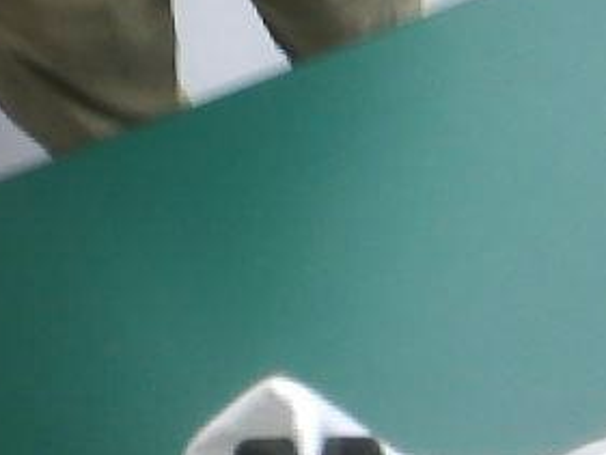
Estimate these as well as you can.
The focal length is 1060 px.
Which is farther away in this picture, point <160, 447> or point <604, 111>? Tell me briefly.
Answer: Point <604, 111> is further.
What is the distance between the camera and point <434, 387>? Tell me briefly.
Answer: Around 48.3 cm.
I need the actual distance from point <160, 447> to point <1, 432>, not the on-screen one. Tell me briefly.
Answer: Roughly 7.7 cm in a straight line.
